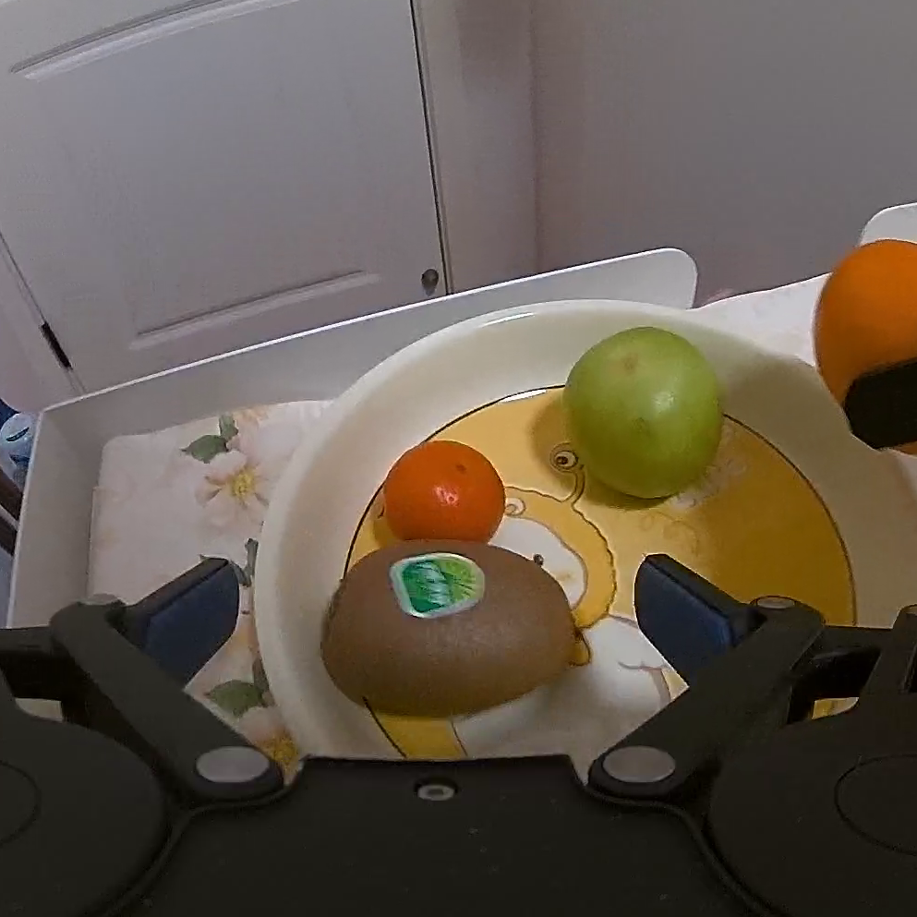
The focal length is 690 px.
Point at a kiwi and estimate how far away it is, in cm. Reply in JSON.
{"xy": [428, 626], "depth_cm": 15.8}
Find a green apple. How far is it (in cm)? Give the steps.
Pixel: (643, 409)
Opposite edges: (629, 329), (659, 498)
Size in pixels = sqrt((659 - 629)^2 + (498 - 329)^2) = 172 px
Real size: about 5.2 cm
Distance from the camera = focal length * real size / size in pixels = 690 * 5.2 / 172 = 20.9 cm
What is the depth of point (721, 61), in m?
0.59
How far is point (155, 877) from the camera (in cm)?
4.4
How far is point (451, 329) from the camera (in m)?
0.24
